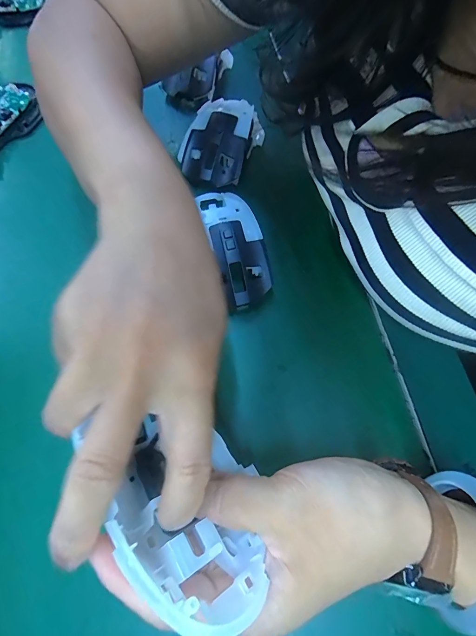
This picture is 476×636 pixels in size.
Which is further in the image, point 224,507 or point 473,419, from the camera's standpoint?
point 473,419

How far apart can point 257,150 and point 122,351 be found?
0.284 meters

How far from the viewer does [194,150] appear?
0.307 m

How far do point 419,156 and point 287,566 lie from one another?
0.204 m

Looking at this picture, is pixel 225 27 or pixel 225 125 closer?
pixel 225 27

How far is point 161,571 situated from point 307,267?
239 millimetres

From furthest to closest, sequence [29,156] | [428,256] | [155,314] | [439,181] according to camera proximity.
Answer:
[29,156] → [428,256] → [439,181] → [155,314]

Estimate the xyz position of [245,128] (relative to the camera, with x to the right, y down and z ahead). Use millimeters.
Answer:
(7, -182, 323)

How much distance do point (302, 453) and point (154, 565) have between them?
13.2cm

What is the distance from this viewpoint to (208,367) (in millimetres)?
139

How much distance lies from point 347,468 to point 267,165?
0.288 meters

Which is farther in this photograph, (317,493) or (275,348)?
(275,348)

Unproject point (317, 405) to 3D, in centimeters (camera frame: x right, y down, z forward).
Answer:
(6.1, 6.7, 25.6)

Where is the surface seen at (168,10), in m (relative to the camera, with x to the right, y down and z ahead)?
(-0.047, -0.206, 0.225)

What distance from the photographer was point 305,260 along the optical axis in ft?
0.990

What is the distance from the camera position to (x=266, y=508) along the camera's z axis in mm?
134

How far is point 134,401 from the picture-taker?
12.5 cm

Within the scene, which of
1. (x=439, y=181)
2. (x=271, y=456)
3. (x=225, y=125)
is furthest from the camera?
(x=225, y=125)

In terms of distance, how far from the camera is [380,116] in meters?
0.190

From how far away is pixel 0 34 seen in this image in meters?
0.407

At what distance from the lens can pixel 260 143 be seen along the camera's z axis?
0.335 m

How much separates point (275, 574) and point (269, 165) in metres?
0.324

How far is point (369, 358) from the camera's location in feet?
0.881
